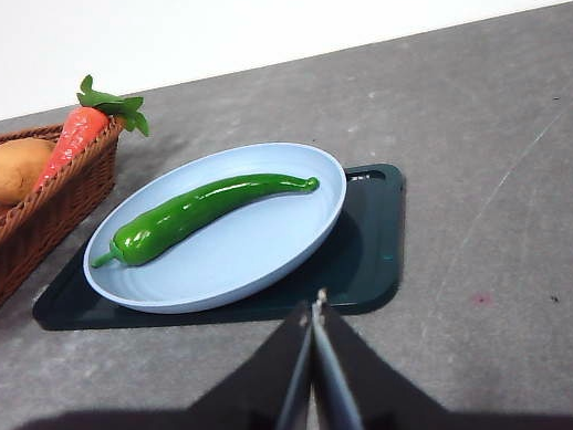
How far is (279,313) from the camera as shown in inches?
11.90

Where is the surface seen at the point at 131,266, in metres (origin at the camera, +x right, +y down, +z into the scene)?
(-0.115, 0.039, 0.376)

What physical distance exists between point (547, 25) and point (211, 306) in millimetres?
515

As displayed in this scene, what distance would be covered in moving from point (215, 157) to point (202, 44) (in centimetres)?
36.1

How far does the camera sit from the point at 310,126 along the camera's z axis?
525 mm

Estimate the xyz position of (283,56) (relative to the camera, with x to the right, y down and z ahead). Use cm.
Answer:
(-0.4, -23.0, 72.9)

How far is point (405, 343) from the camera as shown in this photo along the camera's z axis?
0.856 feet

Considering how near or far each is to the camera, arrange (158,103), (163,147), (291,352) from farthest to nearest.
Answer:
(158,103) > (163,147) > (291,352)

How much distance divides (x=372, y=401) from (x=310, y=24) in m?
0.685

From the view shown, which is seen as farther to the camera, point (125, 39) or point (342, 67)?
point (125, 39)

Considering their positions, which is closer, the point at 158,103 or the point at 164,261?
the point at 164,261

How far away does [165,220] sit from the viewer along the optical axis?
376mm

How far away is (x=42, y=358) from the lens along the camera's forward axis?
13.18 inches

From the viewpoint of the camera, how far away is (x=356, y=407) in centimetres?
7.9

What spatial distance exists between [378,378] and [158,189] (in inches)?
14.57

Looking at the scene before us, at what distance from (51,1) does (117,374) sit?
649 mm

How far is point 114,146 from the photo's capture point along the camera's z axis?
49.9 centimetres

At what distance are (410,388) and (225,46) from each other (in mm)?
718

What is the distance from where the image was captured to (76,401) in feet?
0.967

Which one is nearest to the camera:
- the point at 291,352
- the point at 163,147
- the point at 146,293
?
the point at 291,352

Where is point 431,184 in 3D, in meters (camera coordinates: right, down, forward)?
(0.111, -0.024, 0.374)

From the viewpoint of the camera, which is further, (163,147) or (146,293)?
(163,147)

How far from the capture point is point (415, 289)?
0.954 feet
